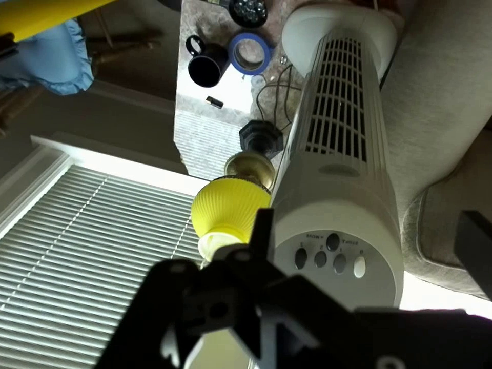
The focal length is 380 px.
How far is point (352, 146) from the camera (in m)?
0.40
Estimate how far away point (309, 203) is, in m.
0.33
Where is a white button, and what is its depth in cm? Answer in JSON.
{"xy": [360, 262], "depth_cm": 33.5}
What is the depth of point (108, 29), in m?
1.49
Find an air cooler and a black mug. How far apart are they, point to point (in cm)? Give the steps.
Air cooler: pixel (333, 201), depth ≈ 32.6 cm
Black mug: pixel (210, 62), depth ≈ 94.6 cm
Difference across the image ≈ 40.6 cm
Depth difference = 94.6 - 32.6 = 62.0 cm
Straight-line distance = √(difference across the image² + depth difference²) = √(40.6² + 62.0²) = 74.1 cm
